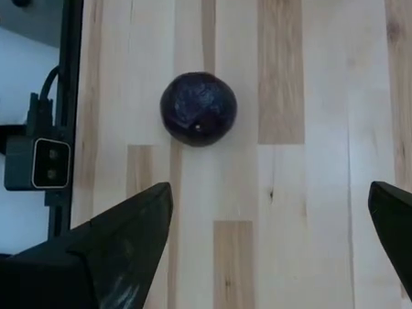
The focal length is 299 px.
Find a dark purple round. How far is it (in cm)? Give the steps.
Location: (199, 109)
Edges: (160, 109), (236, 109)
Size in the image = 236 - 160 = 76 px
Real size: about 6.5 cm
Distance = focal length * real size / size in the image = 299 * 6.5 / 76 = 25.6 cm
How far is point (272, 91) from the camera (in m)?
0.30
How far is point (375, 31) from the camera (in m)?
0.30
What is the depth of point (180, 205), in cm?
29.0
